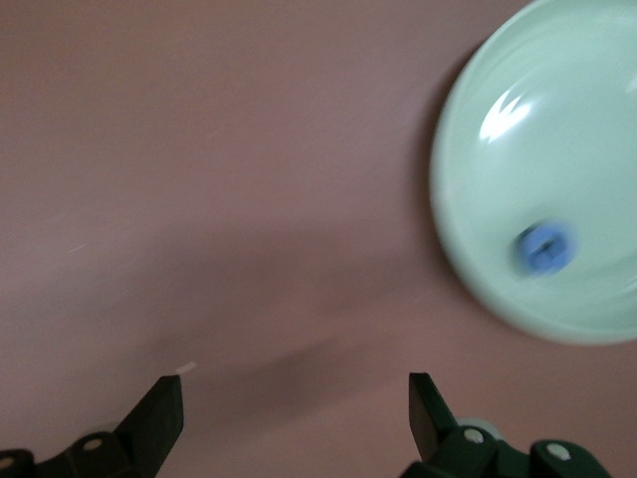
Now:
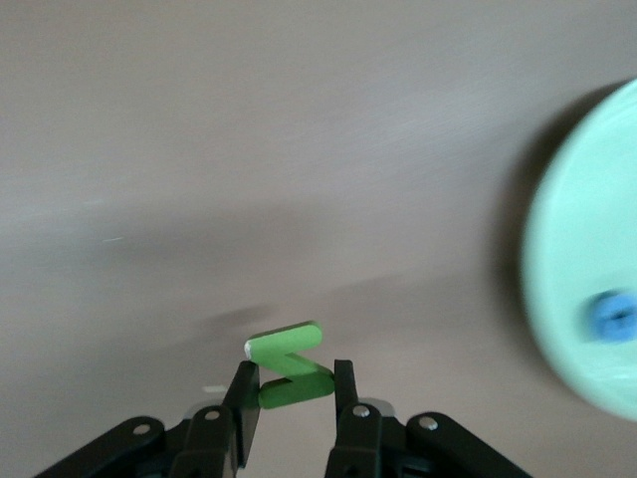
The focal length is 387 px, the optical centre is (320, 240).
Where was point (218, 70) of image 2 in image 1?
[139, 88]
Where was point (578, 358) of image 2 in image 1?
[513, 293]
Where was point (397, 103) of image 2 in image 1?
[300, 87]
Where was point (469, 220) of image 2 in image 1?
[386, 181]
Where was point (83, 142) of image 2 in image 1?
[38, 170]
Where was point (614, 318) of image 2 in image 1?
[542, 250]
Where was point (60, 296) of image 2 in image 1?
[41, 304]
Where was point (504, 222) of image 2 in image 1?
[420, 178]
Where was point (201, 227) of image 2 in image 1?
[149, 226]
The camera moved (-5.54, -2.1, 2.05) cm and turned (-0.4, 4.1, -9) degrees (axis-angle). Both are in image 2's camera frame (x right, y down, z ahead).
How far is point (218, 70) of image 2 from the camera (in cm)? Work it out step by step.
In image 1: (139, 88)
Lens distortion: small
Corrected for the turn = (139, 88) rotated by (0.4, -4.1, 9) degrees = (131, 50)
Parallax in x = 131 - 218 = -87 px
Pixels from centre = 131 - 320 = -189 px
Depth = (focal length * move right - pixels from centre * move ahead) / parallax = (387 * (-5.54) - (-189) * 2.05) / (-87) = (-2143.98 - (-387.45)) / (-87) = -1756.53 / (-87) = 20.2 cm
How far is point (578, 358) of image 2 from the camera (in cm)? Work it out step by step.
In image 1: (513, 293)
Lens distortion: small
Corrected for the turn = (513, 293) rotated by (0.4, -4.1, 9) degrees = (469, 315)
Parallax in x = 469 - 578 = -109 px
Pixels from centre = 469 - 320 = 149 px
Depth = (focal length * move right - pixels from centre * move ahead) / parallax = (387 * (-5.54) - 149 * 2.05) / (-109) = (-2143.98 - 305.45) / (-109) = -2449.43 / (-109) = 22.5 cm
